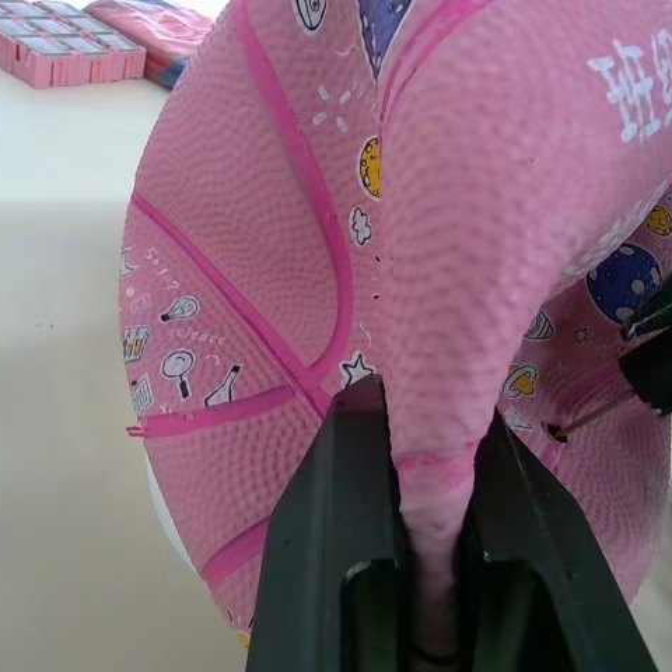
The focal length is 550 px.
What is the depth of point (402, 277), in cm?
6.1
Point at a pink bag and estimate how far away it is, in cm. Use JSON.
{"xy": [419, 192], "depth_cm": 6.0}
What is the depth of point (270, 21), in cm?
10.3
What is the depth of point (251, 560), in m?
0.097
